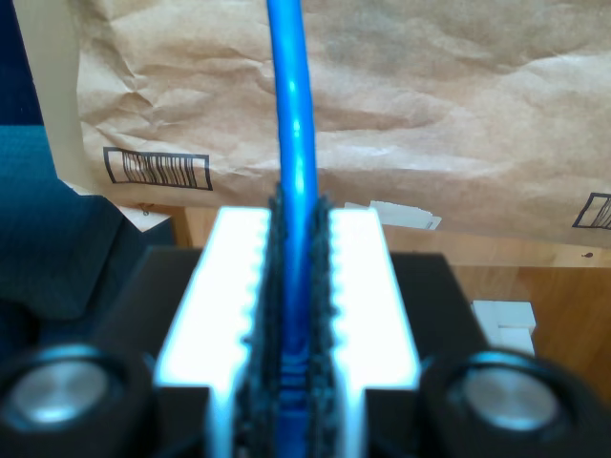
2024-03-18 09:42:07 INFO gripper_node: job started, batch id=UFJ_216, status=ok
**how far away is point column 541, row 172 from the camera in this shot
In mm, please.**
414 mm

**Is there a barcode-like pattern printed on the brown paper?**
Yes, barcode-like markings are printed on it.

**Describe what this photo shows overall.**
A gripper with bright white pads and dark ridged inner edges holds a glossy blue cable-like object upright in the middle of the view. Behind it is a large sheet of wrinkled brown paper printed with barcode-style markings. Dark blue, fabric-like furniture is on the left, and a wooden surface shows at the lower right.

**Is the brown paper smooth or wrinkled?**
The brown paper is wrinkled.

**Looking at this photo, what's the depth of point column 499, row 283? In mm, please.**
1906 mm

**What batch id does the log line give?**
UFJ_216

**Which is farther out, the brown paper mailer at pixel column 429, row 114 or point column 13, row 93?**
Point column 13, row 93

